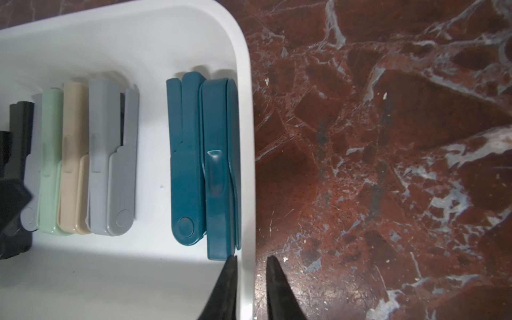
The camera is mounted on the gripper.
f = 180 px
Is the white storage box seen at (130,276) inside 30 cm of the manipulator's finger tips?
yes
